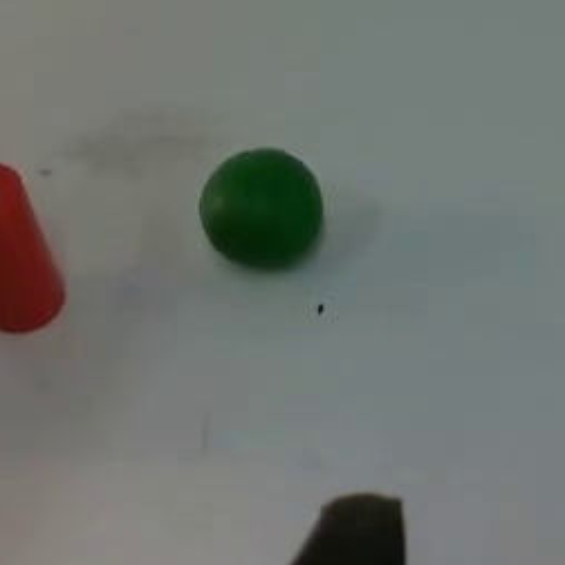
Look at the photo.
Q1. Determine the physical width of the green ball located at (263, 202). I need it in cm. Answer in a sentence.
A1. The green ball located at (263, 202) has a width of 4.3 centimetres.

